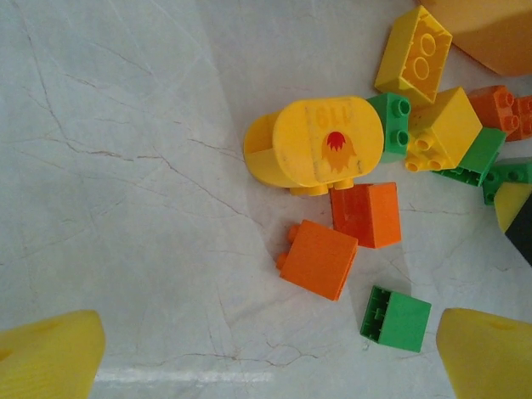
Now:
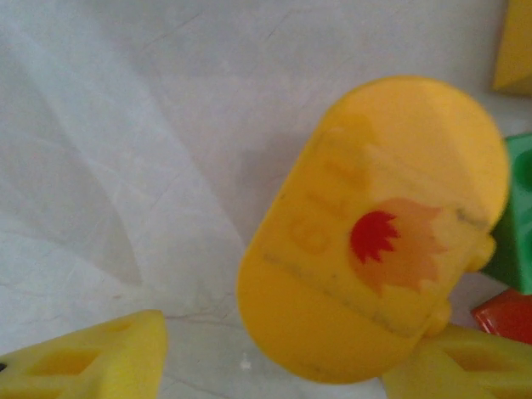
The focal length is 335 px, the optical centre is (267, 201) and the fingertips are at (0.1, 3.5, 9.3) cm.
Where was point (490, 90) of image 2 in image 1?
[372, 87]
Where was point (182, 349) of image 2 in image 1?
[210, 168]
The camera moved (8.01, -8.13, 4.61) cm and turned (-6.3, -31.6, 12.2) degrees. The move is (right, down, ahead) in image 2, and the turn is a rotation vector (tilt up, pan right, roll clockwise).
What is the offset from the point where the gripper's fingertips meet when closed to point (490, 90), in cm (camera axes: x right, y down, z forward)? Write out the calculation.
In image 1: (372, 87)
Lens distortion: small
Corrected for the turn = (372, 87) rotated by (6.3, 31.6, -12.2) degrees = (615, -74)
Disparity in y = -74 - 90 = -164 px
Pixels from centre = -74 - 201 = -275 px
Depth = (focal length * move down - pixels from centre * move ahead) / disparity = (335 * (-8.13) - (-275) * 4.61) / (-164) = (-2723.55 - (-1267.75)) / (-164) = -1455.8 / (-164) = 8.9 cm
Right of the camera = (x - centre x) * depth / focal length = (490 - 267) * 8.9 / 335 = 5.9 cm
Down from the camera = (y - centre y) * depth / focal length = (90 - 201) * 8.9 / 335 = -2.9 cm
Offset = (right, down, depth) - fingertips = (5.9, -2.9, 8.9) - (0.1, 3.5, 9.3) = (5.8, -6.4, -0.4) cm
Between the fingers? no
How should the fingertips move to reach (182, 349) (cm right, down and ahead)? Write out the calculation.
In image 1: (210, 168)
Lens distortion: small
Corrected for the turn = (210, 168) rotated by (6.3, 31.6, -12.2) degrees = (390, 119)
Disparity in y = 119 - 349 = -230 px
Pixels from centre = 119 - 201 = -82 px
Depth = (focal length * move down - pixels from centre * move ahead) / disparity = (335 * (-8.13) - (-82) * 4.61) / (-230) = (-2723.55 - (-378.02)) / (-230) = -2345.53 / (-230) = 10.2 cm
Right of the camera = (x - centre x) * depth / focal length = (182 - 267) * 10.2 / 335 = -2.6 cm
Down from the camera = (y - centre y) * depth / focal length = (349 - 201) * 10.2 / 335 = 4.5 cm
Offset = (right, down, depth) - fingertips = (-2.6, 4.5, 10.2) - (0.1, 3.5, 9.3) = (-2.7, 1.0, 0.9) cm
Between the fingers? maybe
